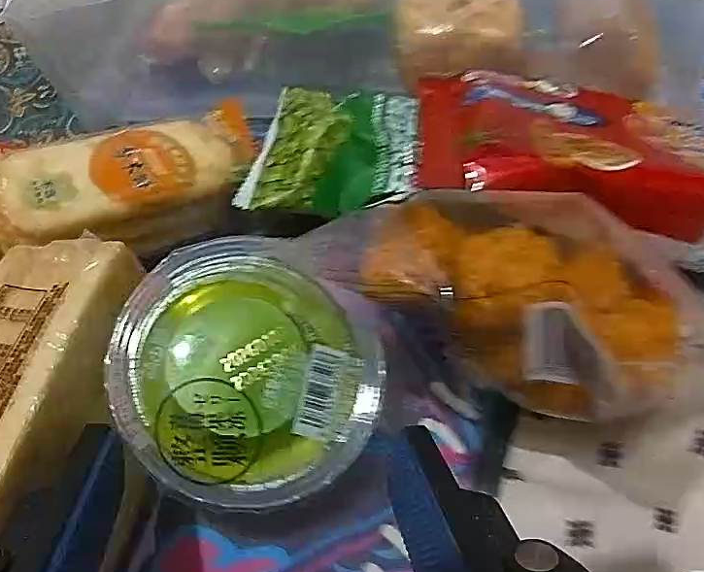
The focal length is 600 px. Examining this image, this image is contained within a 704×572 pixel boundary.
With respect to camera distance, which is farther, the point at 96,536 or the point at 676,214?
the point at 676,214

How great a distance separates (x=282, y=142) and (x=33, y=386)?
10.7cm

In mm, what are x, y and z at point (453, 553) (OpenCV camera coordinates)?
(16, 37, 79)

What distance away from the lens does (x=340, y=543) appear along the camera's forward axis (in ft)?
0.404

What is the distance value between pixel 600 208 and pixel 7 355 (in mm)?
126

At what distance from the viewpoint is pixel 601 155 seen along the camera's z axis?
0.399 ft

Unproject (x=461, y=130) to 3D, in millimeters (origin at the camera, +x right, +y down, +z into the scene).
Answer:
(26, -36, 136)

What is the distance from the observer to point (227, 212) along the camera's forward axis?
17.9 cm

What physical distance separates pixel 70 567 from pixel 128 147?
131 millimetres

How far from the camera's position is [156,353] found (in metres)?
0.113

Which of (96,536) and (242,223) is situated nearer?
(96,536)

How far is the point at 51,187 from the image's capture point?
15.2cm

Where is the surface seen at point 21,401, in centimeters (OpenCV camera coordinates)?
(-6.2, 2.2, 10.0)

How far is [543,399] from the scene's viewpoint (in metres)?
0.122

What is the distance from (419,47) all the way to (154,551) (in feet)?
0.537

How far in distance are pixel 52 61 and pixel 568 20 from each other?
0.190 meters

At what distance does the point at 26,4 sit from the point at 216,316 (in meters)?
0.170

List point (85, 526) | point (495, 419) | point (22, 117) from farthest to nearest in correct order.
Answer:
point (22, 117) → point (495, 419) → point (85, 526)

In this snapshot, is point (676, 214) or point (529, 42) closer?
point (676, 214)

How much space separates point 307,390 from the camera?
11.2cm

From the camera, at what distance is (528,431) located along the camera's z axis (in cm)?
13.6

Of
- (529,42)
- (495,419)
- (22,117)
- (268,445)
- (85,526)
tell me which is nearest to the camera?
(85,526)

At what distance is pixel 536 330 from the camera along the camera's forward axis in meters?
0.109
